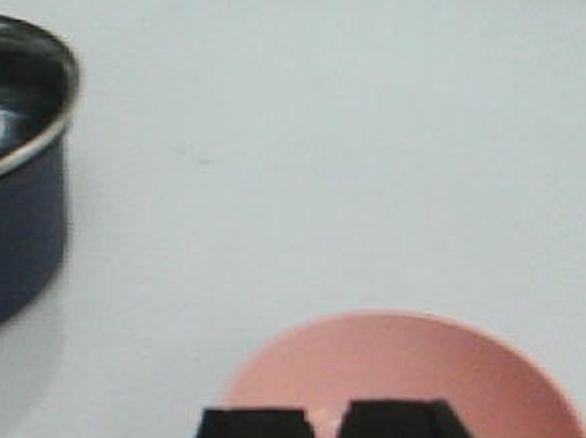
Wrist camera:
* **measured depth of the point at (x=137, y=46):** 0.712 metres
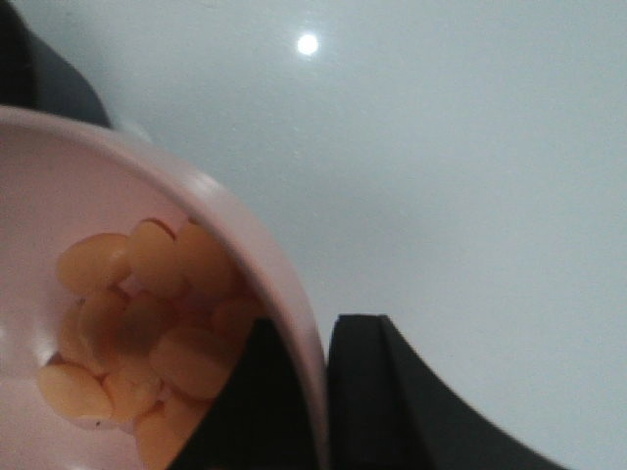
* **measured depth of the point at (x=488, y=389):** 0.264 metres
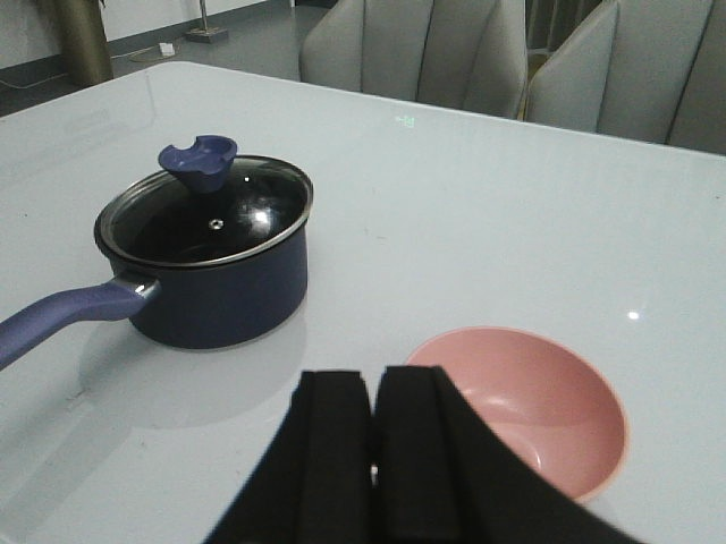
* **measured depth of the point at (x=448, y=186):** 0.693 metres
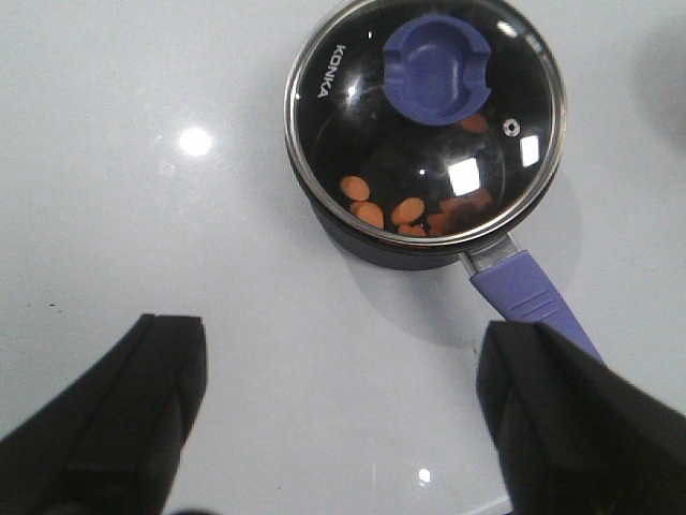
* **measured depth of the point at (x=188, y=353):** 0.095 metres
